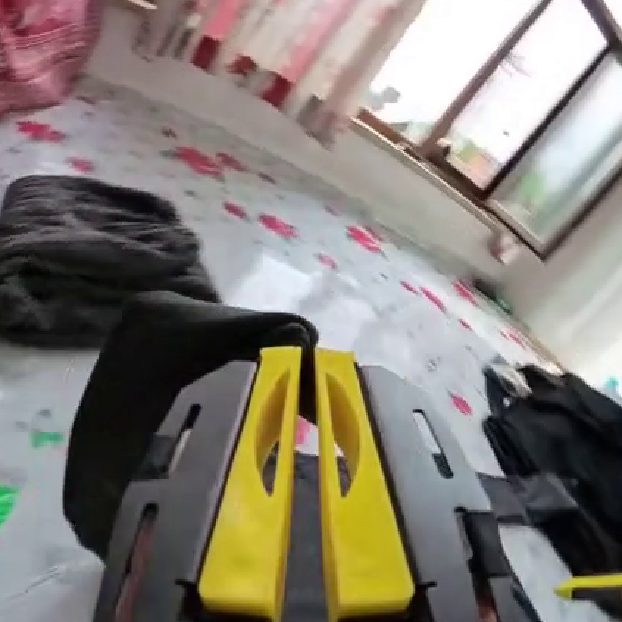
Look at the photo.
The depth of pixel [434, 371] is 1.20 m.
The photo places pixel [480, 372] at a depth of 1.44 m.
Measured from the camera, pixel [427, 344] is 1.34 m away.
